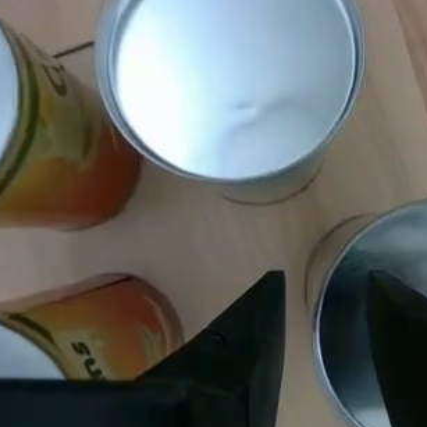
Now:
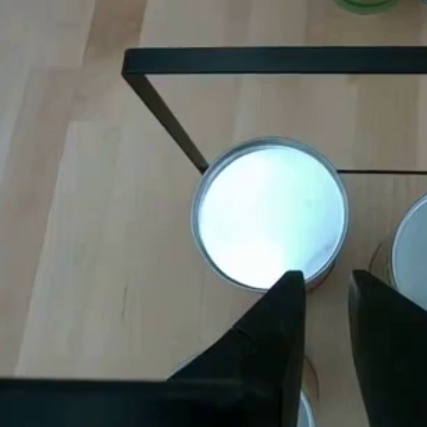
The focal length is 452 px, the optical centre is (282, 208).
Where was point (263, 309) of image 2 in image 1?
on the gripper
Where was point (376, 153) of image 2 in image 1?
hidden
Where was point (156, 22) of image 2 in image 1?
out of view
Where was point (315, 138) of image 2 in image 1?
[84, 14]
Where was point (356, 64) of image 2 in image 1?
out of view
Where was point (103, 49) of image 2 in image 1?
out of view
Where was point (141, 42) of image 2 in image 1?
out of view
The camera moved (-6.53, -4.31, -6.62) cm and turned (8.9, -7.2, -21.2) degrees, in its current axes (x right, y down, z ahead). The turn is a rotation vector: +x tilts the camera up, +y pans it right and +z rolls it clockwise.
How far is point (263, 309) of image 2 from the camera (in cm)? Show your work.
In image 1: it moves with the camera, so can't triangulate
Depth by eye ≈ 8.2 cm
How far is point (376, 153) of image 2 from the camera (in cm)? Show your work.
In image 1: hidden, so can't triangulate
Depth by eye ≈ 34.3 cm
